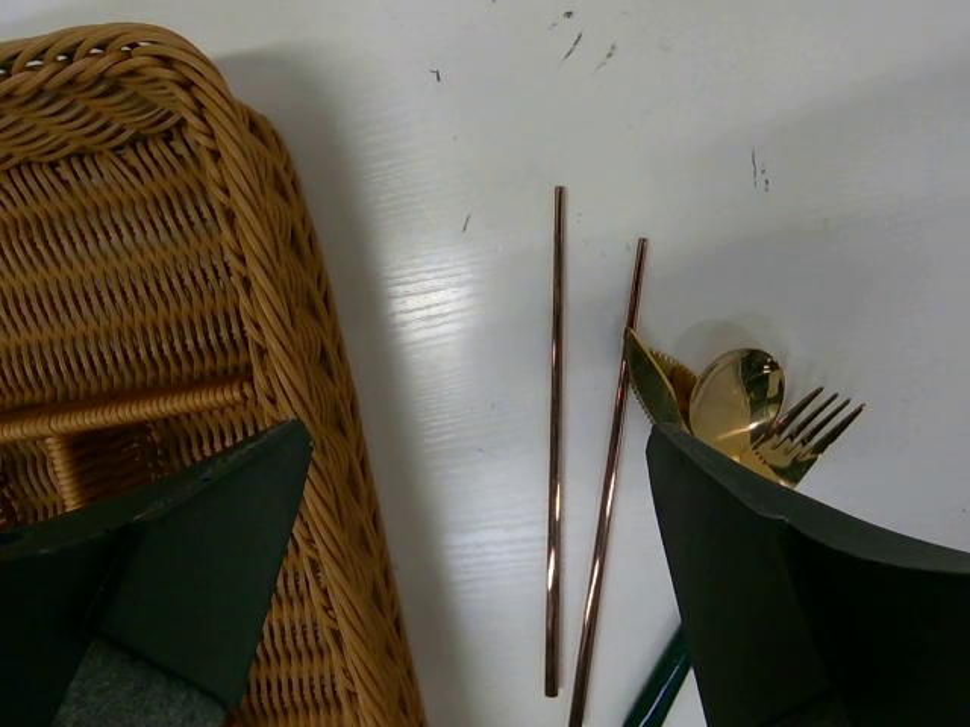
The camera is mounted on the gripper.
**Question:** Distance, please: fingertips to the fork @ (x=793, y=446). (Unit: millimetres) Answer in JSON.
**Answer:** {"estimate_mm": 159}

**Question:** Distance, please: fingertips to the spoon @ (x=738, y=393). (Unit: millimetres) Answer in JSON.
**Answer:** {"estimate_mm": 114}

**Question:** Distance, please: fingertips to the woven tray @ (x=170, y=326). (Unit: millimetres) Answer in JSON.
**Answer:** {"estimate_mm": 183}

